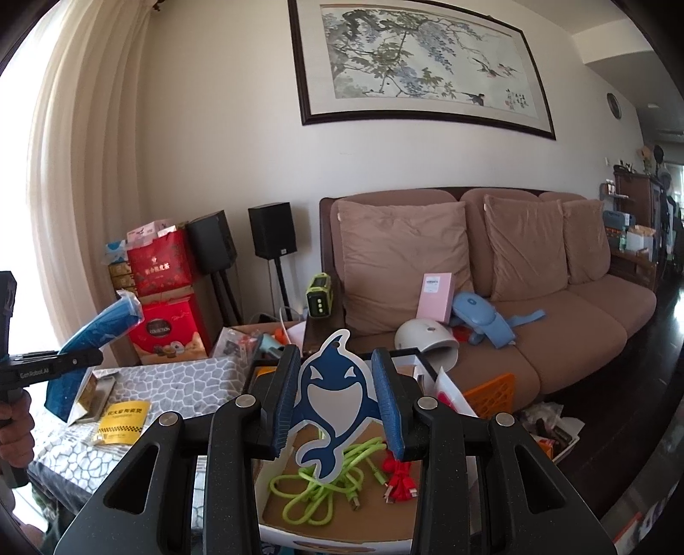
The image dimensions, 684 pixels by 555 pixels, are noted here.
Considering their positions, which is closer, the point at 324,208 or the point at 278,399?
the point at 278,399

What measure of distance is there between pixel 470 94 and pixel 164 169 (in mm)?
1716

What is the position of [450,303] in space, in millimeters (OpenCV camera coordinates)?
(390, 67, 831)

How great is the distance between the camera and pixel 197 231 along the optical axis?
2.994 feet

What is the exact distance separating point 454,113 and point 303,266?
3.833 ft

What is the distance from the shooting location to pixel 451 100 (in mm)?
1071

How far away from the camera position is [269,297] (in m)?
1.273

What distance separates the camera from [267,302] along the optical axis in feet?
4.195

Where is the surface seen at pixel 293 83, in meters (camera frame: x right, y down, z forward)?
(-0.208, -0.990, 1.016)

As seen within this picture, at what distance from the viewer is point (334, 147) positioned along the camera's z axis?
113.6 cm

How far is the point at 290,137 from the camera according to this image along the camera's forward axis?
3.623 feet

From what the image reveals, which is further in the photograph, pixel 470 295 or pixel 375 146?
pixel 375 146

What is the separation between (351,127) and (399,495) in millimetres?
1331

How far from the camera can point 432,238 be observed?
38.19 inches

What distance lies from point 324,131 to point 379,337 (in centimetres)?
96.2

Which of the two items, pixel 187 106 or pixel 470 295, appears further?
pixel 187 106

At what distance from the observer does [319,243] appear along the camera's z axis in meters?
1.239
